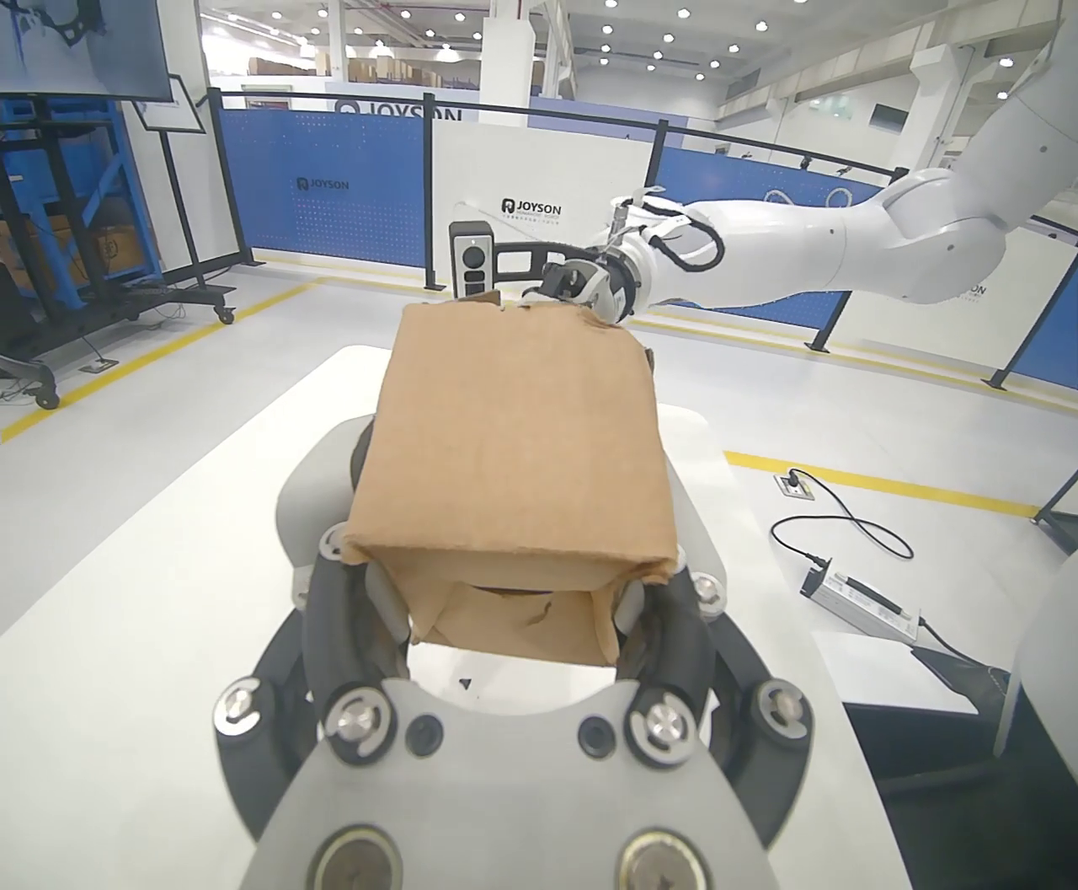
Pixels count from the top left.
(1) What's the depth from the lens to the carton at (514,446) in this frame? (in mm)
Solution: 95 mm
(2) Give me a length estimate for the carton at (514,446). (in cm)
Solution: 10.3 cm
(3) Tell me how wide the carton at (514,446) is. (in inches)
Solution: 2.8 in
